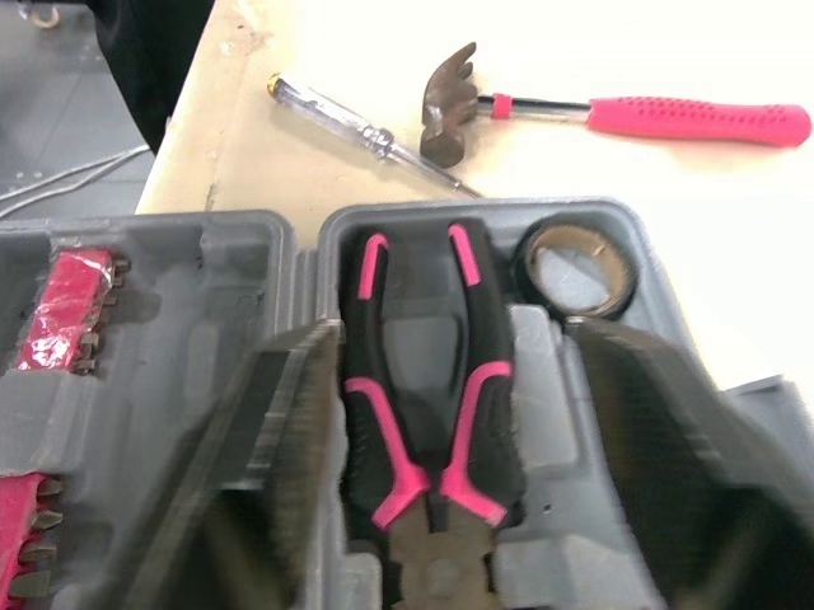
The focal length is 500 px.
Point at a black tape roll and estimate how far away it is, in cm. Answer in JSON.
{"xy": [550, 234], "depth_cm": 18.3}
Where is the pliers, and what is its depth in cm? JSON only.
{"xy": [478, 482], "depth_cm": 12.0}
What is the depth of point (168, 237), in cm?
18.0
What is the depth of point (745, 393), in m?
0.158
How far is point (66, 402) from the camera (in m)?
0.146
